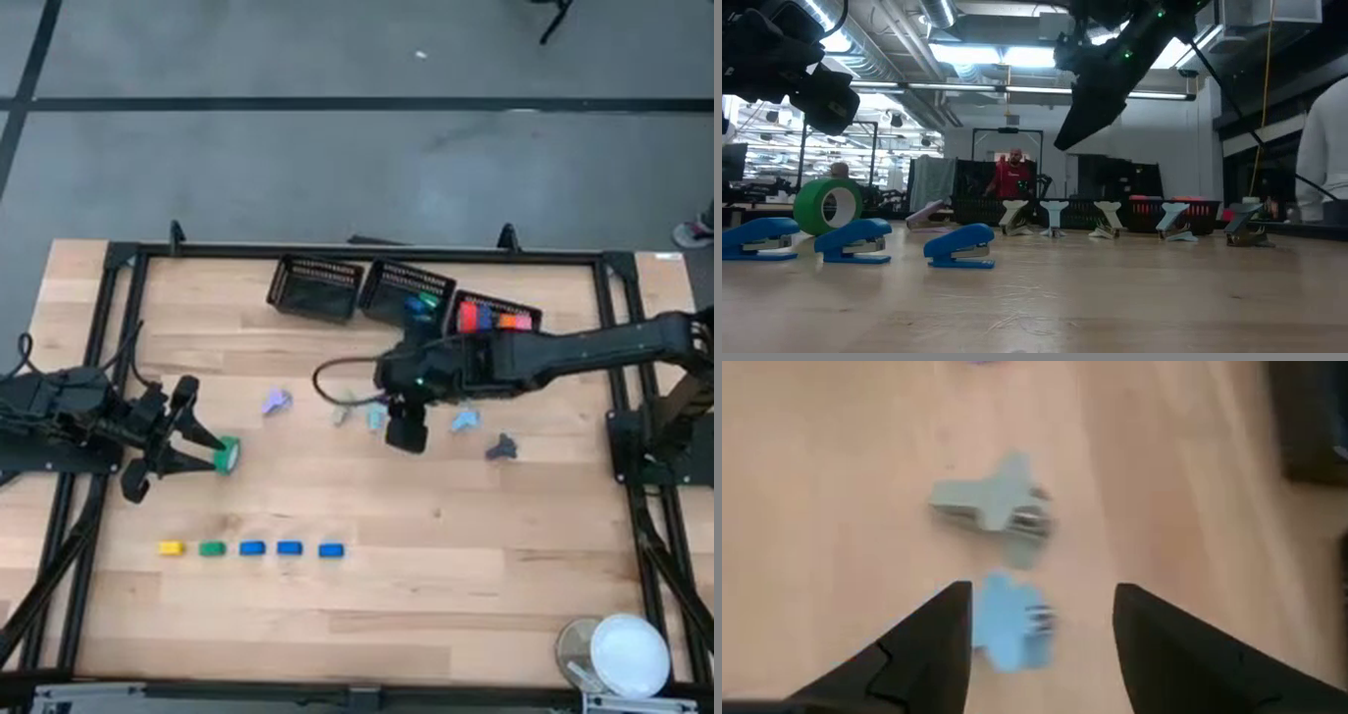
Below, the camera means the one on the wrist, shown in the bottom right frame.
L/R offset to the pastel staple removers @ (1009, 621) (centimeters; use signs: + is right)	-0.8
